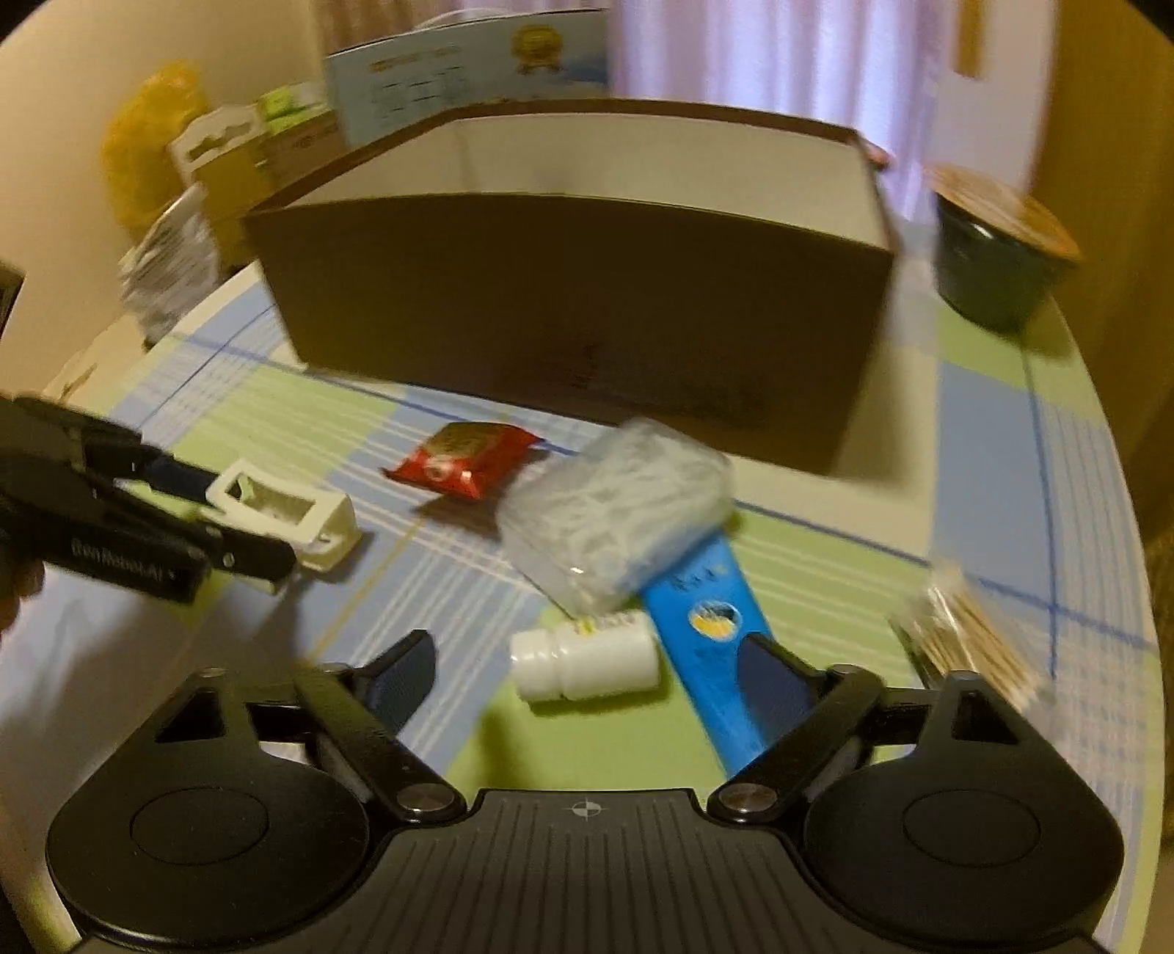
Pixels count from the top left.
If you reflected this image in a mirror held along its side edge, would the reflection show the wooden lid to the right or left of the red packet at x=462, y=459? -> Left
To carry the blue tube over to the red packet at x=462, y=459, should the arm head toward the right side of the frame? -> No
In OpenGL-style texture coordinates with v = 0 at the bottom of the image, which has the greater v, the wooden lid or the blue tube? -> The wooden lid
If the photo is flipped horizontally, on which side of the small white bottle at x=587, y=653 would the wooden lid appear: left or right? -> Left
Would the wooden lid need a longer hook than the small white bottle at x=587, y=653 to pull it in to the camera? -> Yes
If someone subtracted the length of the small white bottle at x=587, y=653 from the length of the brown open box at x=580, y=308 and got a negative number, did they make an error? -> Yes
